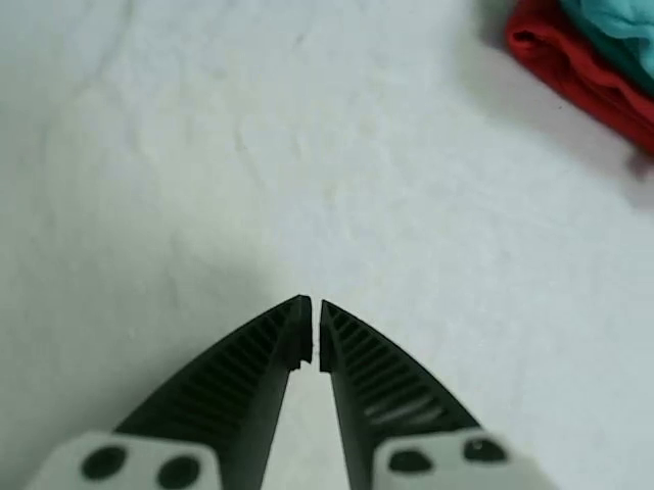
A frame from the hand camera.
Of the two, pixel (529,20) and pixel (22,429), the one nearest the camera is pixel (22,429).
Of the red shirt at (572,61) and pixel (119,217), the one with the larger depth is the red shirt at (572,61).
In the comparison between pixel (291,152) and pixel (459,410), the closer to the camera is pixel (459,410).
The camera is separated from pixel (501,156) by 18.9 centimeters.
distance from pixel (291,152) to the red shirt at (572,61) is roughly 12.0 centimeters
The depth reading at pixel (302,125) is 17.1 centimeters.
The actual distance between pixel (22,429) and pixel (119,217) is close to 6.5 centimeters.
